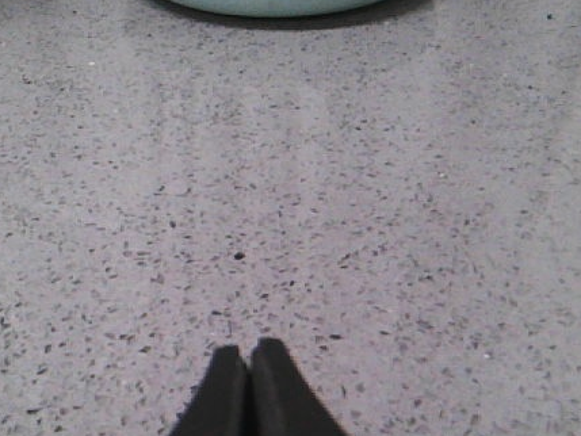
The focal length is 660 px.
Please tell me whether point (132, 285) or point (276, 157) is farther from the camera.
point (276, 157)
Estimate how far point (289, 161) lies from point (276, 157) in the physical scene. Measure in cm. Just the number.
0.5
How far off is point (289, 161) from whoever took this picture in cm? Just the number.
24.6
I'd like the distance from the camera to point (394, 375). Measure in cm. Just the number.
17.0
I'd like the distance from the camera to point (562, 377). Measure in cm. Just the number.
17.1
